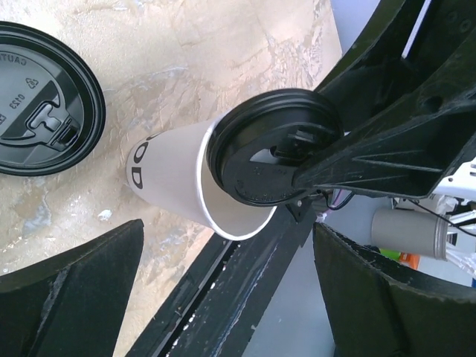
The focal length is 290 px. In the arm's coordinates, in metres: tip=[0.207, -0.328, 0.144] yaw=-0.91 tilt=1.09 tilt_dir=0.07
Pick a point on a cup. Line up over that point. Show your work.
Cup: pixel (169, 174)
Where the gripper would land: (111, 207)
Error right in the image ~ 0.004 m
Error up in the image ~ 0.028 m
Image right, in the arm's axes = (cos(yaw), sin(yaw)) = (cos(-0.91), sin(-0.91)) = (0.614, -0.790)
Image up, in the arm's axes = (-sin(yaw), cos(yaw)) = (0.790, 0.614)
Move = error right * image right + error up * image up = 0.004 * (0.614, -0.790) + 0.028 * (0.790, 0.614) = (0.025, 0.014) m
Goal = tip + move = (0.207, -0.328) + (0.025, 0.014) = (0.232, -0.314) m
Distance to move = sqrt(0.025**2 + 0.014**2) = 0.029 m
Lined up before the move (within 0.02 m)? 0.029 >= 0.02, so no
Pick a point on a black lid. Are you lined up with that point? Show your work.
Black lid: pixel (52, 100)
Where the gripper would land: (111, 207)
Error right in the image ~ -0.045 m
Error up in the image ~ 0.078 m
Image right, in the arm's axes = (cos(yaw), sin(yaw)) = (cos(-0.91), sin(-0.91)) = (0.614, -0.790)
Image up, in the arm's axes = (-sin(yaw), cos(yaw)) = (0.790, 0.614)
Move = error right * image right + error up * image up = -0.045 * (0.614, -0.790) + 0.078 * (0.790, 0.614) = (0.034, 0.083) m
Goal = tip + move = (0.207, -0.328) + (0.034, 0.083) = (0.241, -0.245) m
Distance to move = sqrt(0.034**2 + 0.083**2) = 0.090 m
Lined up (within 0.02 m)? 0.090 >= 0.02, so no
